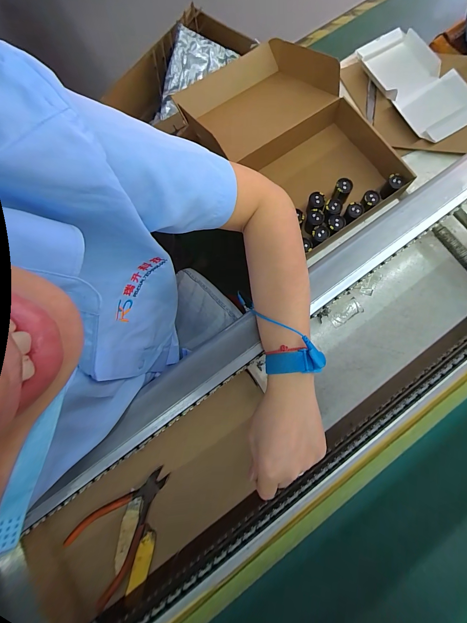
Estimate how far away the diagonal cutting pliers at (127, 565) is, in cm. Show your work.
Opposite edges: (161, 466), (97, 613)
Physical size parallel to the image plane ≈ 21.1 cm
Apparent size = √((161 - 97)² + (613 - 466)²) = 160 px
Focal length ≈ 280 px
Depth = focal length × physical size / apparent size = 280 × 21.1 / 160 = 36.9 cm
